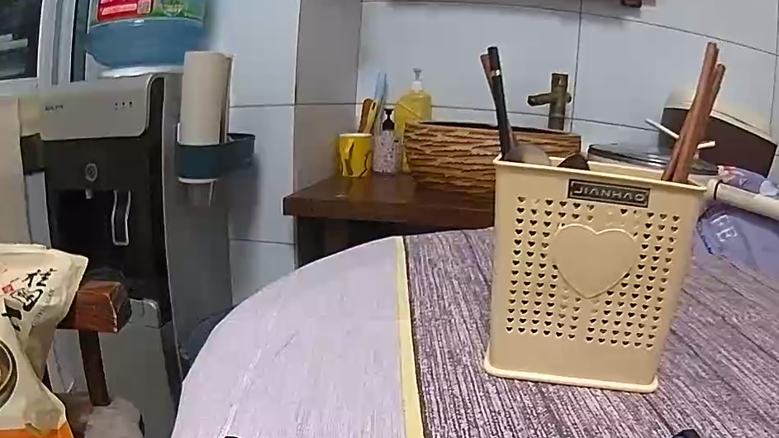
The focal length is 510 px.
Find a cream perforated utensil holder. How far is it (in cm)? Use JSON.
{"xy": [593, 252], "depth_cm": 32.5}
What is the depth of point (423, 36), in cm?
124.8
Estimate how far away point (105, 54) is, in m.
0.716
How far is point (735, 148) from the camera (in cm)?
103.5
